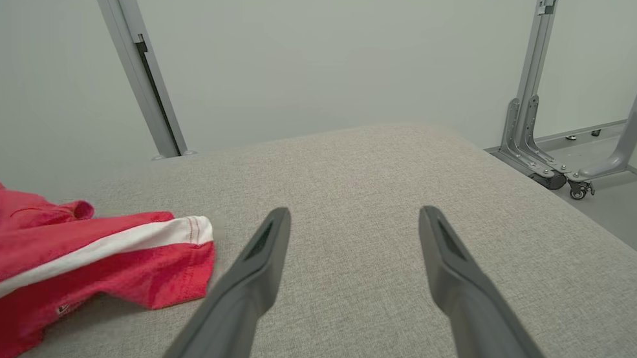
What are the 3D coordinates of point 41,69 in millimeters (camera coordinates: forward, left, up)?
(653, 549, 218)

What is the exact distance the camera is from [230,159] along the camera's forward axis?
1.438 ft

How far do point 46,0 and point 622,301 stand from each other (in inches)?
36.07

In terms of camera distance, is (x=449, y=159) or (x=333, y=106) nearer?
(x=449, y=159)

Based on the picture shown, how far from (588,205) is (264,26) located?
38.54 inches

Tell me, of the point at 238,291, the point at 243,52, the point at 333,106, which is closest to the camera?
the point at 238,291

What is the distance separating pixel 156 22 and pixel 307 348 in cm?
69.8

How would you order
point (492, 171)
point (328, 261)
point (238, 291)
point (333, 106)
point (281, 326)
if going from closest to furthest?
point (238, 291) → point (281, 326) → point (328, 261) → point (492, 171) → point (333, 106)

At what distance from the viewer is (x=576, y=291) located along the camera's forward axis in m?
0.209

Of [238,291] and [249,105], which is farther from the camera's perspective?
[249,105]

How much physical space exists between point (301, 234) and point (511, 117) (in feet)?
3.170

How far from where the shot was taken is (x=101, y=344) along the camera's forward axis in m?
0.211

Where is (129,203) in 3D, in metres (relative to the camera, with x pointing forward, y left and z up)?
(0.354, 0.198, -0.026)

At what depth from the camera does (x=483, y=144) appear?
1007mm

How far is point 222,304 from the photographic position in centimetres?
7.0

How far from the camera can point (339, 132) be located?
493mm

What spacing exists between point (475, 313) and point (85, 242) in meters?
0.241

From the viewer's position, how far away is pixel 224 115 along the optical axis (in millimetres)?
784

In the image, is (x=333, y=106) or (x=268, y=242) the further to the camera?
(x=333, y=106)

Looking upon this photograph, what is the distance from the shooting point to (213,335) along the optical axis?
0.208 ft

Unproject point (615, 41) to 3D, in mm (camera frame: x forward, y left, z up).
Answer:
(909, -958, 445)

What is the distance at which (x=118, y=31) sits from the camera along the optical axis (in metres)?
0.650

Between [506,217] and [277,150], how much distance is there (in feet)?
0.967
